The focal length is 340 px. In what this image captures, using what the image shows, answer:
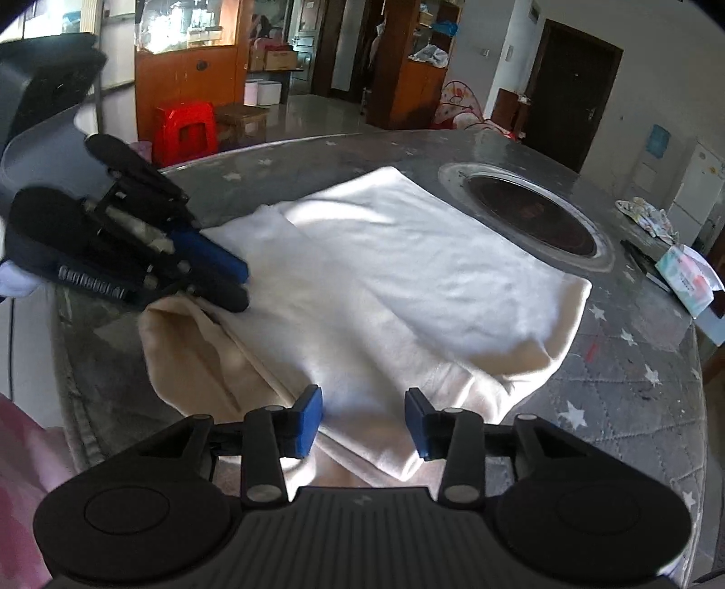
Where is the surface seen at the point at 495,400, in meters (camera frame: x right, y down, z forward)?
(0.072, 0.048, 0.169)

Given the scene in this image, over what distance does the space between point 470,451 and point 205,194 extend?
1.154 ft

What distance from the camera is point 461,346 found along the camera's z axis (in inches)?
8.51

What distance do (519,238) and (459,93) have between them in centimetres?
366.3

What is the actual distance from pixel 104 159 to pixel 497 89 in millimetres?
4006

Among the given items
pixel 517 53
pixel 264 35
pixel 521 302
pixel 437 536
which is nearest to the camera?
pixel 437 536

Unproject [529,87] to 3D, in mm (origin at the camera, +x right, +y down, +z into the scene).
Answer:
(2136, -2879, 3180)

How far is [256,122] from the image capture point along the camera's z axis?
168.5 cm

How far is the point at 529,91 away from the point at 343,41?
8.554ft

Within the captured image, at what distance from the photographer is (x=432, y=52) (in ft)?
8.979

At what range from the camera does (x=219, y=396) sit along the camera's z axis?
146 millimetres

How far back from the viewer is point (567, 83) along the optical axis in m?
2.867

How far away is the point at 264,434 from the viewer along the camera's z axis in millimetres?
79

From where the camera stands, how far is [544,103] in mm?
3208

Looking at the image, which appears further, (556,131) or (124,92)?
(556,131)

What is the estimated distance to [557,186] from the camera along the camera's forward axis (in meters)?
0.606

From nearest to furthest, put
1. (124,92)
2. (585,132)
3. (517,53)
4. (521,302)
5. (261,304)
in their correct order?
(261,304) < (521,302) < (124,92) < (517,53) < (585,132)

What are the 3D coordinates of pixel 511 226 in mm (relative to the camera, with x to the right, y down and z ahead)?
(190, -110, 388)

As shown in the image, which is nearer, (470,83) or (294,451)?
(294,451)

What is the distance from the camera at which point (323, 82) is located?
4009 mm

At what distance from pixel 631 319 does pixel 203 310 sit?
420 millimetres

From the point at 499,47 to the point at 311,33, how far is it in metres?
2.801
